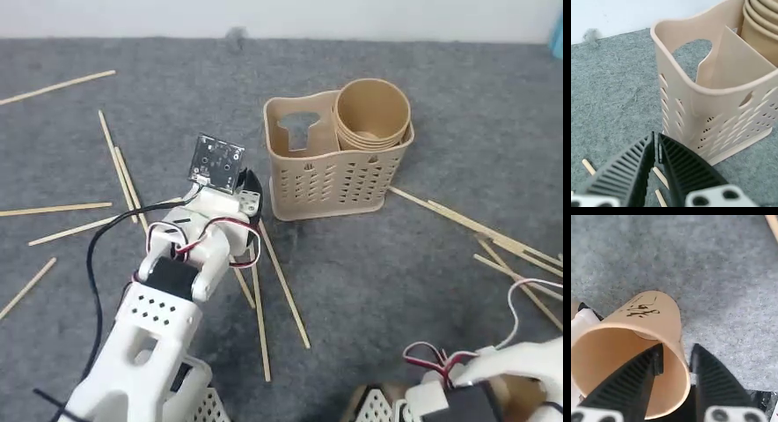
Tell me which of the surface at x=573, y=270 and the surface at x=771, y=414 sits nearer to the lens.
the surface at x=573, y=270
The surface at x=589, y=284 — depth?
18.5 cm
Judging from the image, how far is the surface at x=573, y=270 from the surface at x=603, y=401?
14.0 cm
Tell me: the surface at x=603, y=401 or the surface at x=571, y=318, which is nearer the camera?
the surface at x=603, y=401
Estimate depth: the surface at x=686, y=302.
18.4 cm
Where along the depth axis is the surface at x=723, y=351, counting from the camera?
20.5 cm
